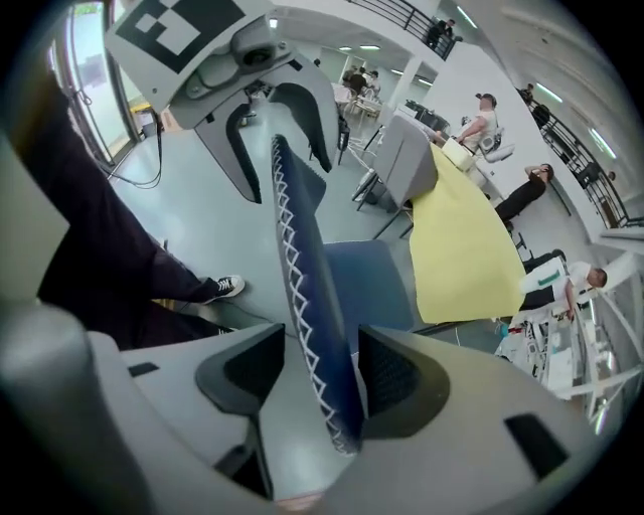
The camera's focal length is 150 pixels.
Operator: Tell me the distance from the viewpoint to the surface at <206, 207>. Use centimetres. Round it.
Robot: 101
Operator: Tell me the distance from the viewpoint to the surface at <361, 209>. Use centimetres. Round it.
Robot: 138
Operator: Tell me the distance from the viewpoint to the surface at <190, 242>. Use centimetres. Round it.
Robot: 84
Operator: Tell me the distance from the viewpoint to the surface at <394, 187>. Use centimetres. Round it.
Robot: 80
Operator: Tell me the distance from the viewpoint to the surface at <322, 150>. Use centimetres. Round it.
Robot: 14
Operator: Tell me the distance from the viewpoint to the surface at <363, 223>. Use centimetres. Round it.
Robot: 130
